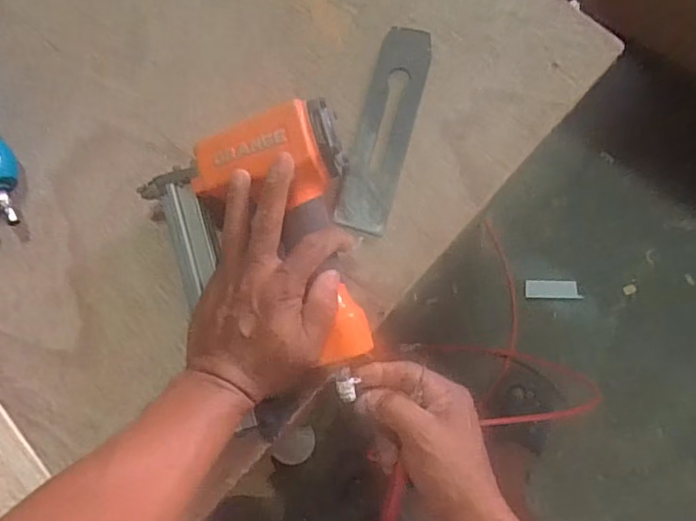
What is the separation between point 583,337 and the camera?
113.3 cm

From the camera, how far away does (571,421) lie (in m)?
1.117

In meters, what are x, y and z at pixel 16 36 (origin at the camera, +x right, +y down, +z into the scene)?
(-0.306, -0.207, 0.494)

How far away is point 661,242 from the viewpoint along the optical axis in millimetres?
1122

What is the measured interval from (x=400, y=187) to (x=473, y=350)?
0.792 metres

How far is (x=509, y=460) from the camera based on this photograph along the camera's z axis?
111.6 cm

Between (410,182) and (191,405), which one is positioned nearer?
(191,405)

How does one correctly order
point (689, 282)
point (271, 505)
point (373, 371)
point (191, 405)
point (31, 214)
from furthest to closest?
point (271, 505), point (689, 282), point (31, 214), point (373, 371), point (191, 405)

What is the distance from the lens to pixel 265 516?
122.6 centimetres

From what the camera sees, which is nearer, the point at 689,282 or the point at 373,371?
the point at 373,371

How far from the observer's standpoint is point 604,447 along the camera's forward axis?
3.638 ft

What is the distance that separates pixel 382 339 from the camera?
1172 millimetres

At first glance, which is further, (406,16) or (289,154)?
(406,16)

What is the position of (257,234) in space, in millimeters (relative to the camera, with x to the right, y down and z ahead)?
(-63, -19, 376)

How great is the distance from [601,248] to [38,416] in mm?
1059

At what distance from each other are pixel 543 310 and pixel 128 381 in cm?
92.1

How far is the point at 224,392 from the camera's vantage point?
35.6 centimetres

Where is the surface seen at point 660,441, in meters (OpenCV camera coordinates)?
(0.645, 0.374, 1.108)

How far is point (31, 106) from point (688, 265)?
1.177m

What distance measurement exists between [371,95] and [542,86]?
137 mm

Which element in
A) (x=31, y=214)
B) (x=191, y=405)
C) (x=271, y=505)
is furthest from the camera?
(x=271, y=505)

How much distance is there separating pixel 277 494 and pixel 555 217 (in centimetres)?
87.5

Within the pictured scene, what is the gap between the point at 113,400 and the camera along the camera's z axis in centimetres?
45.5
